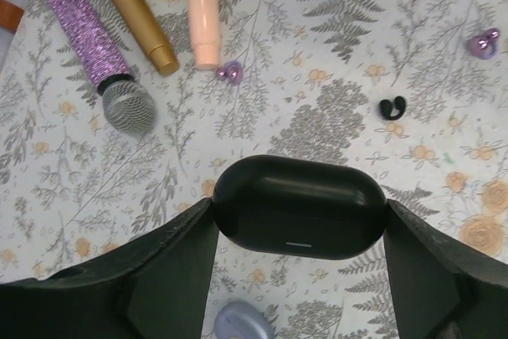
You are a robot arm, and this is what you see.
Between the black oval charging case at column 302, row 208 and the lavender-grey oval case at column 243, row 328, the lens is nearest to the black oval charging case.
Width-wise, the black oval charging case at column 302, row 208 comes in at 0.035 m.
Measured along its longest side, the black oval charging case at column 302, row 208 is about 0.064 m.
